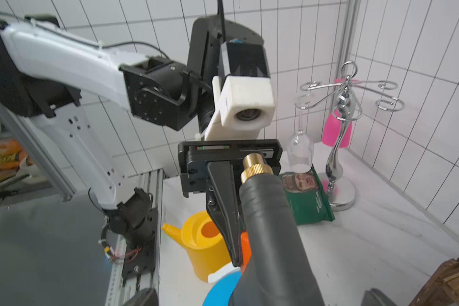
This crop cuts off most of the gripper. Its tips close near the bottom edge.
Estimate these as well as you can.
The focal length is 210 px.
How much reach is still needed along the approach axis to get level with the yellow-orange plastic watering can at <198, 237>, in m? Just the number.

0.268

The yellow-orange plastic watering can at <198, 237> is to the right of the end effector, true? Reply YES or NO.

NO

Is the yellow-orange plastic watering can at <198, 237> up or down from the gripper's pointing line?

down

